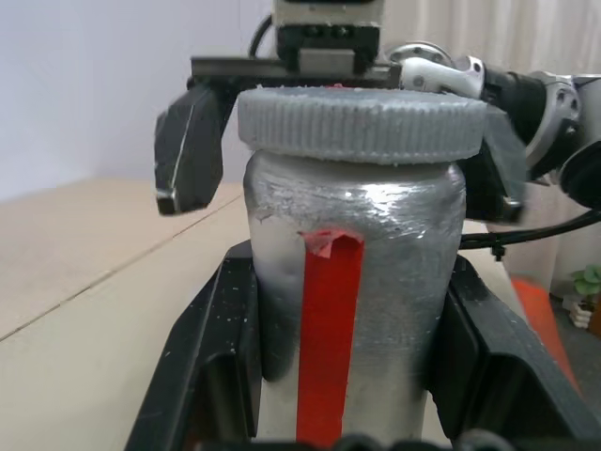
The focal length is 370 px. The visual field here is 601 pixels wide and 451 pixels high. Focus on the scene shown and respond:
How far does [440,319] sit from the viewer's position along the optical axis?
7.0 cm

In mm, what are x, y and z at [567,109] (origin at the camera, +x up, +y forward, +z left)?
(68, 211, -155)

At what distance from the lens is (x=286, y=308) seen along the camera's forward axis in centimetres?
6.8

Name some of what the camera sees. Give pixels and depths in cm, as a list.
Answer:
- silvery jar (377, 282): 6.1 cm
- grey ribbed lid (362, 121): 5.4 cm

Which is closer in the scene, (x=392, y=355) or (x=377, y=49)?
(x=392, y=355)

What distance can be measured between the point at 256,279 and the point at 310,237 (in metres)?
0.02

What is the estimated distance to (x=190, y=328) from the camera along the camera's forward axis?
63mm

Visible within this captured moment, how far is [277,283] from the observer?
0.221 ft

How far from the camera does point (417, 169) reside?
0.06 metres

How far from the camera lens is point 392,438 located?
0.08 metres

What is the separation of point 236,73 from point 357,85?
42 millimetres

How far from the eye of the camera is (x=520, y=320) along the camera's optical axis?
0.210ft

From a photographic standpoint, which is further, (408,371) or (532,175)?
(532,175)

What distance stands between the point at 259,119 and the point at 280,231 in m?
0.02

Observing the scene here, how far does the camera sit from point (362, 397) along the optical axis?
70 mm

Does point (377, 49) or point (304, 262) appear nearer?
point (304, 262)

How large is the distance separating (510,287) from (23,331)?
36.1cm

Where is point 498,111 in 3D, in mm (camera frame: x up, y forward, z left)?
(34, 108, -58)
